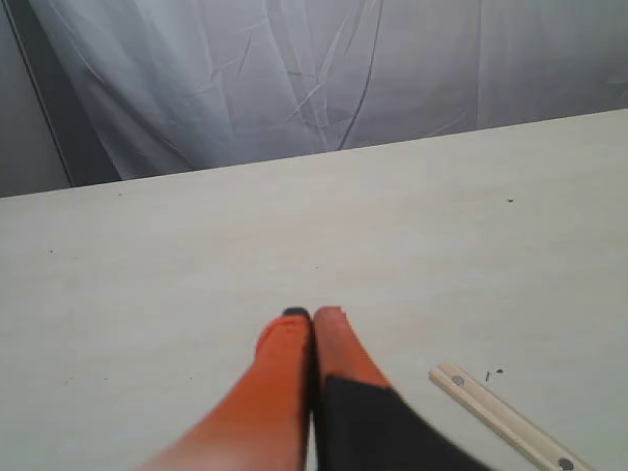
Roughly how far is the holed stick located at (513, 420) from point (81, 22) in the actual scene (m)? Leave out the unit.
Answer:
0.766
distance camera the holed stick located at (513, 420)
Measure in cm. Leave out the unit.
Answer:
31.3
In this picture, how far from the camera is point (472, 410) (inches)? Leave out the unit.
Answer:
12.8
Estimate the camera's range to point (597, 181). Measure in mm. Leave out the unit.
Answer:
553
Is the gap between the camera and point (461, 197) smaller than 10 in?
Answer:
no
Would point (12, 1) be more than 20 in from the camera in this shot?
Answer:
yes
